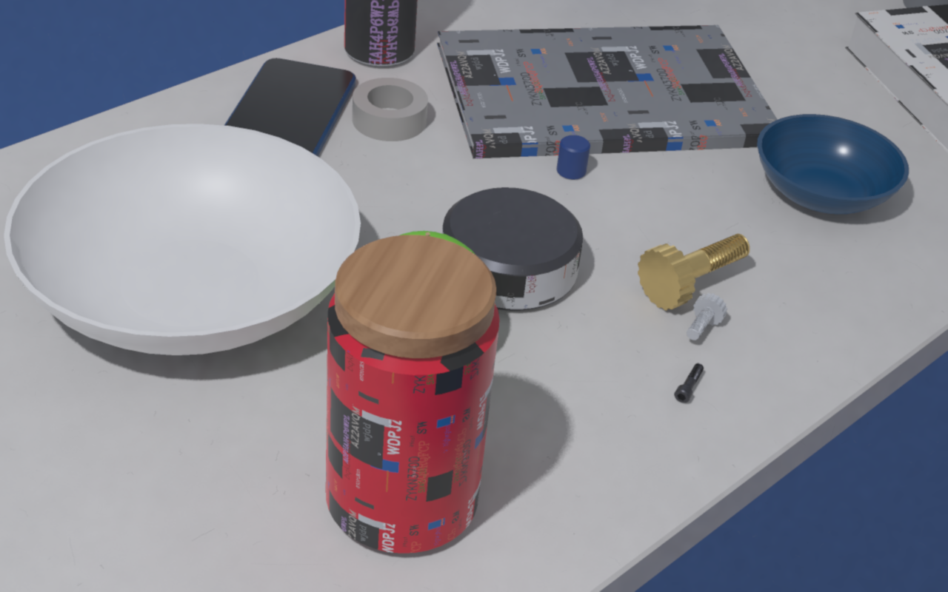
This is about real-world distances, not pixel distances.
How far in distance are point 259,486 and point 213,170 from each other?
0.800 feet

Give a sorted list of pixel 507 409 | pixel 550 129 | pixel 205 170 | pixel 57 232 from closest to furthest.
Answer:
pixel 507 409 → pixel 57 232 → pixel 205 170 → pixel 550 129

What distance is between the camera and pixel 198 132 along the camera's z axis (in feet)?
2.796

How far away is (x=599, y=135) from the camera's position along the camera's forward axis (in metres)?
0.949

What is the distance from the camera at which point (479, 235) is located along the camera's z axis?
81.2 centimetres

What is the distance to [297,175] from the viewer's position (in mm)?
844

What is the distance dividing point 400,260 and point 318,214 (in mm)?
228

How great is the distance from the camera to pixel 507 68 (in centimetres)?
100.8

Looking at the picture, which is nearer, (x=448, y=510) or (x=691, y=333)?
(x=448, y=510)

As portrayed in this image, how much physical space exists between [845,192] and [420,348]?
0.455m

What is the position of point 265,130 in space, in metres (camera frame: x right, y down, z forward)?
(-0.141, -0.112, 0.926)

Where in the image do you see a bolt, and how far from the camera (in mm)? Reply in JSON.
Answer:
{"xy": [689, 384], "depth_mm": 768}

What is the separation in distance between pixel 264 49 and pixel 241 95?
1605 mm

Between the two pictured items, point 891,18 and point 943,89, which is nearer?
point 943,89

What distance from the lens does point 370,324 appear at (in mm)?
580

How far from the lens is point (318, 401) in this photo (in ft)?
2.446

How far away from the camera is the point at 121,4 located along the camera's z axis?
2.616 m

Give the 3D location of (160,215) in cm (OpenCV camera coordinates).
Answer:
(-19.3, -5.0, 84.5)
